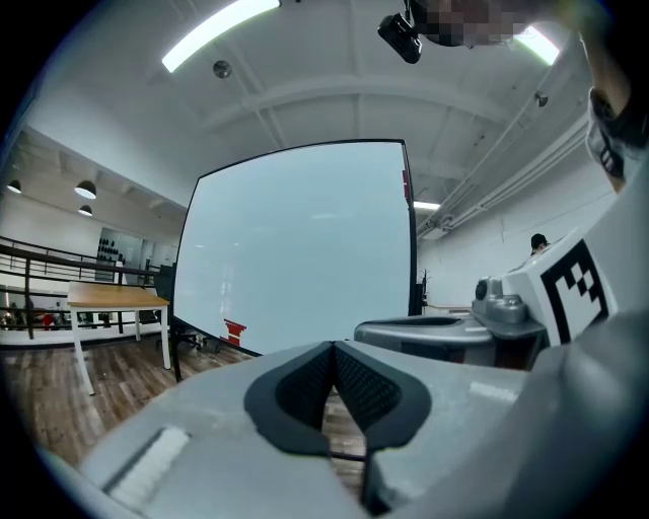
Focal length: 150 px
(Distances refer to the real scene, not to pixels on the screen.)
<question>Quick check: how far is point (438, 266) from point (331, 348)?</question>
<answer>622.7 centimeters</answer>
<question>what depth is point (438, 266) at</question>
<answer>484.9 centimeters</answer>
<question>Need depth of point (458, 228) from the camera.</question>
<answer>414.0 centimeters</answer>
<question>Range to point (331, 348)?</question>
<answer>9.7 centimeters</answer>
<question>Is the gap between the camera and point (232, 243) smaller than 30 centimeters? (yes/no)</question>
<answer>no</answer>
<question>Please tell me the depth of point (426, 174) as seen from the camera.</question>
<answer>293.9 centimeters</answer>
